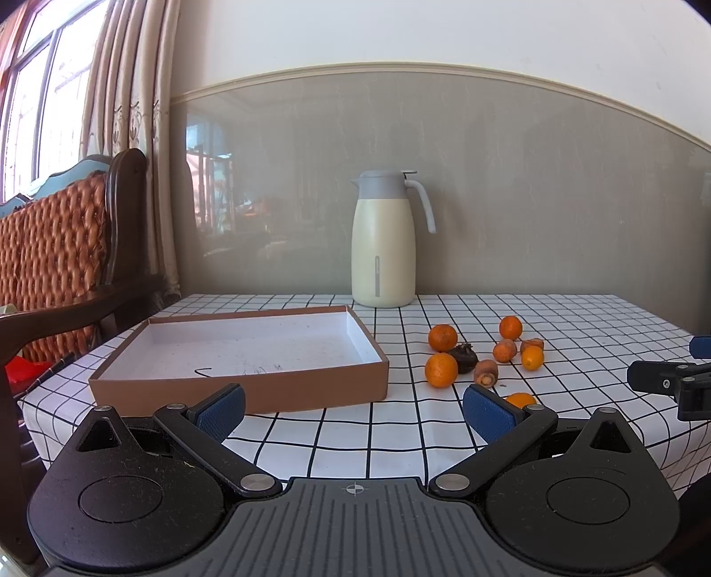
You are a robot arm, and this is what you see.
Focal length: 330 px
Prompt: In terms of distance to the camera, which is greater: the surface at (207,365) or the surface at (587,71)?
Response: The surface at (587,71).

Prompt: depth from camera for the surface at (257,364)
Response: Approximately 16.7 in.

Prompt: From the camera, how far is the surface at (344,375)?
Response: Approximately 12.9 in.

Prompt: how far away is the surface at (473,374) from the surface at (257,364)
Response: Approximately 11.0 in.

